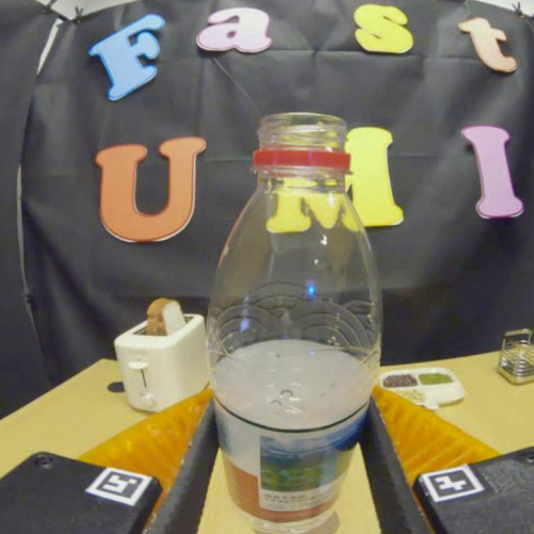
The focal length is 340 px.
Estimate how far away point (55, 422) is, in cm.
41.9
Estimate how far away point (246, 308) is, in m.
0.098
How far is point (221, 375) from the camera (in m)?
0.103
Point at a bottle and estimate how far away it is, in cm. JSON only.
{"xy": [292, 323], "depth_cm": 9.5}
